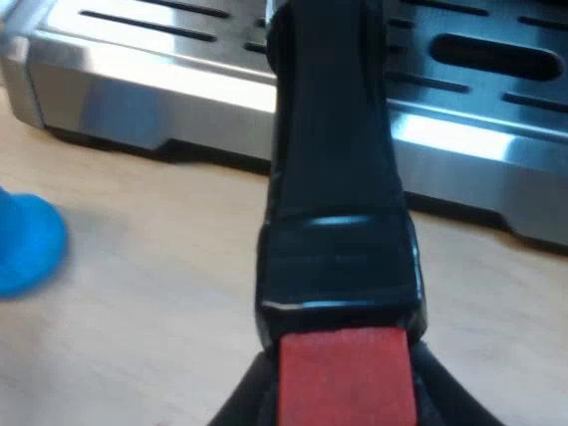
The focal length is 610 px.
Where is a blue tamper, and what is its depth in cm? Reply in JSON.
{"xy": [25, 244], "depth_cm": 25.6}
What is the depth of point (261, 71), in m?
0.254
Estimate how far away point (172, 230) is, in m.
0.281
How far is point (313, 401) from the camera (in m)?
0.086
